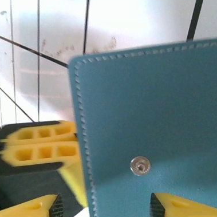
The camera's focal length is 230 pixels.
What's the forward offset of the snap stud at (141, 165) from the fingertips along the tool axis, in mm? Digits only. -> 15
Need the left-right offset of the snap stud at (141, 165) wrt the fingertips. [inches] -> 0.6 to the right
